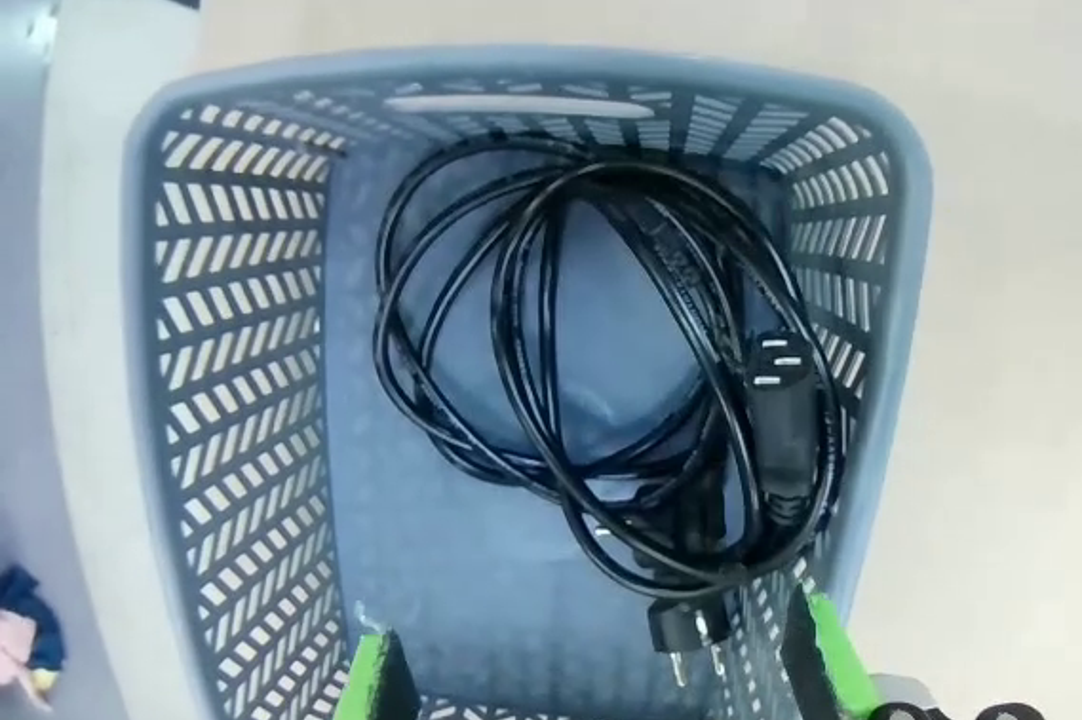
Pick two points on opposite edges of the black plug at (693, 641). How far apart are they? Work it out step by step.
True size ≈ 3.2 cm
Edges: (654, 645), (725, 638)
Apparent size = √((725 − 654)² + (645 − 638)²) = 71 px
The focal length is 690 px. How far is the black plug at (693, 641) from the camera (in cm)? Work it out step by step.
Distance = focal length × true size ÷ apparent size = 690 × 3.2 ÷ 71 = 31.1 cm
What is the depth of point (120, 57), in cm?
97.0
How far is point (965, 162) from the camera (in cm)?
25.1
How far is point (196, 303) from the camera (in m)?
0.201
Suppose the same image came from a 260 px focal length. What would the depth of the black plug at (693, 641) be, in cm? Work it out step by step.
Distance = focal length × true size ÷ apparent size = 260 × 3.2 ÷ 71 = 11.7 cm
